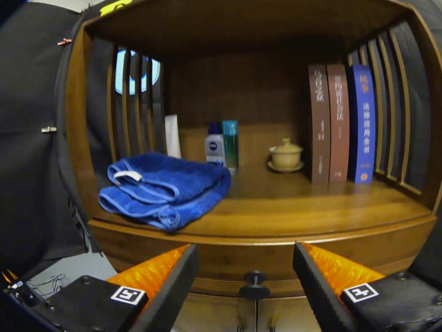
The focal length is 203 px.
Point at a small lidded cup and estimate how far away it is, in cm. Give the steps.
Position in the image: (286, 154)
Opposite edges: (269, 155), (301, 155)
Span in the image = 301 - 269 = 32 px
True span ≈ 7.2 cm
Depth = focal length · true span / span in the image = 203 · 7.2 / 32 = 45.7 cm
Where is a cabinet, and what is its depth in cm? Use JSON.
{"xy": [253, 242], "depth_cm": 21.1}
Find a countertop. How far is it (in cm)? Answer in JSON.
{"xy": [290, 205], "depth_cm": 29.3}
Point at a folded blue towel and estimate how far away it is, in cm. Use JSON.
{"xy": [164, 189], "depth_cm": 26.2}
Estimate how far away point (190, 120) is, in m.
0.545
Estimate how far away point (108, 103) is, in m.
0.299
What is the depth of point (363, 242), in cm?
19.3
